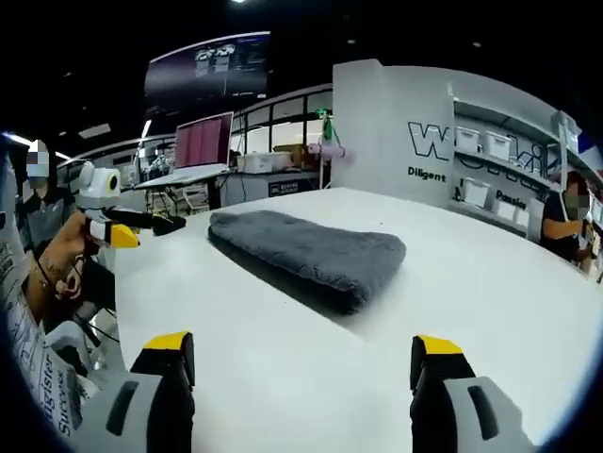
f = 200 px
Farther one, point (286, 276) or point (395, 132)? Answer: Between point (395, 132) and point (286, 276), the one that lies farther from the camera is point (395, 132).
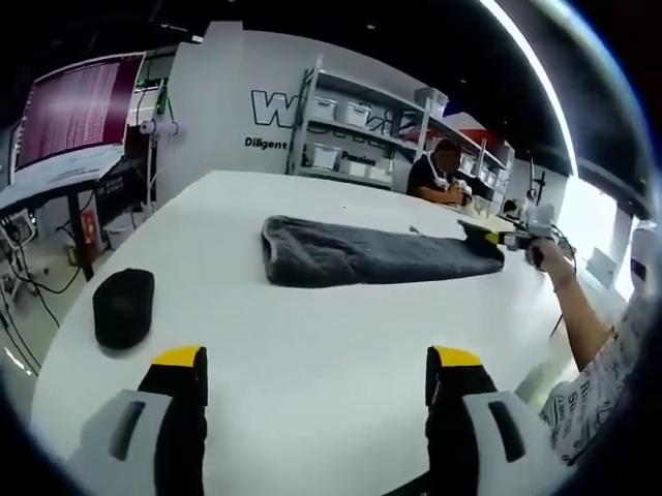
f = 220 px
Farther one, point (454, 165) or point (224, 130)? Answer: Between point (224, 130) and point (454, 165), the one that lies farther from the camera is point (224, 130).
